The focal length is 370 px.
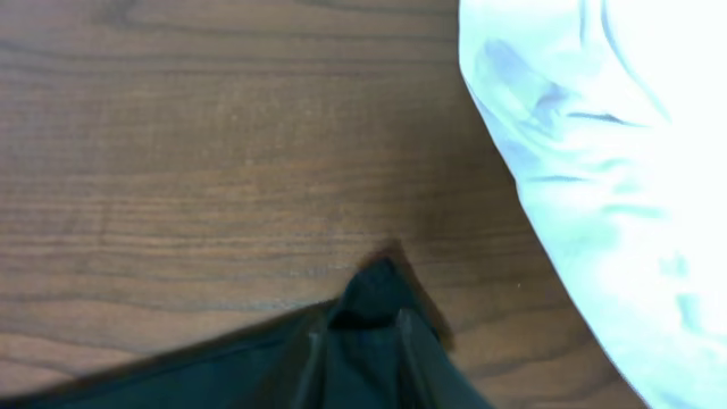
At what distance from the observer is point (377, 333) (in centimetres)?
19.7

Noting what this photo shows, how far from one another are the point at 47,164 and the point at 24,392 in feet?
0.44

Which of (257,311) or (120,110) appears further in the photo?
(120,110)

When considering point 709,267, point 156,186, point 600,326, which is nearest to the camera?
point 709,267

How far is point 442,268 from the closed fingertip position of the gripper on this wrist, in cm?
11.7

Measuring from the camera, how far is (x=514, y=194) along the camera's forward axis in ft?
0.68

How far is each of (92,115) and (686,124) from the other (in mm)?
337

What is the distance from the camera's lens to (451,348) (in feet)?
0.64

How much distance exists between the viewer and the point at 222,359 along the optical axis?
0.656 feet

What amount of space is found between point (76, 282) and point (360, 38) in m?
0.23

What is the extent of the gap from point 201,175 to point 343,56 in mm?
116

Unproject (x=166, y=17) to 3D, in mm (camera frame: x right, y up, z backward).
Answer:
(-132, 127, -250)

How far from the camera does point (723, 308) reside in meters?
0.16

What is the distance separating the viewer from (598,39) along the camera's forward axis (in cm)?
19.1

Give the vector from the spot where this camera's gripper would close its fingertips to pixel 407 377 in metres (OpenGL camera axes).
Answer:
(0.009, 0.001, 0.023)

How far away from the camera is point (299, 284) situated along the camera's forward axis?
206mm

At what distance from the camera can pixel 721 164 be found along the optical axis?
0.548ft

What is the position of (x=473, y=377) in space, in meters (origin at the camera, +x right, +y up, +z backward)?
(0.059, -0.091, -0.190)

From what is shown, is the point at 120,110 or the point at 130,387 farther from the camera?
the point at 120,110

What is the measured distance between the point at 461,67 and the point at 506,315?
0.481 feet

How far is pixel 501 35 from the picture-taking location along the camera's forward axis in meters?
0.21

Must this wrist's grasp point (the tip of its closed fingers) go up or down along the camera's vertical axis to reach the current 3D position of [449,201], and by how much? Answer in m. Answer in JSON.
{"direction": "up", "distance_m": 0.035}

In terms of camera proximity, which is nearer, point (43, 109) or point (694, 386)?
point (694, 386)

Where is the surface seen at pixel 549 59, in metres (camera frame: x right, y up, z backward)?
(0.103, 0.078, -0.199)

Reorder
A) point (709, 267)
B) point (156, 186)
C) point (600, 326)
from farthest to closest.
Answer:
1. point (156, 186)
2. point (600, 326)
3. point (709, 267)

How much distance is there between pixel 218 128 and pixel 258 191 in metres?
0.05

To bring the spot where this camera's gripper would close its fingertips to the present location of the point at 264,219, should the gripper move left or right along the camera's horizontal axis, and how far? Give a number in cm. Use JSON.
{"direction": "left", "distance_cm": 5.6}
